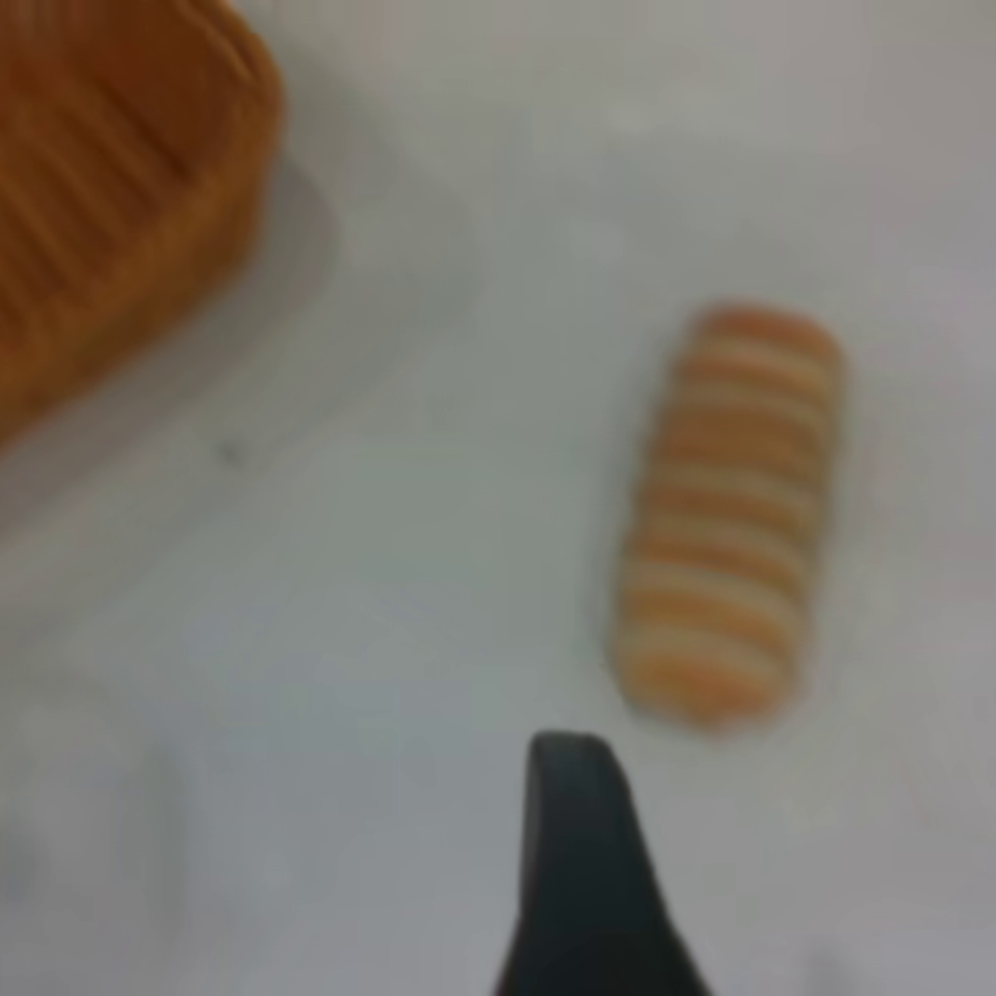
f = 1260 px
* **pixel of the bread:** x=729, y=546
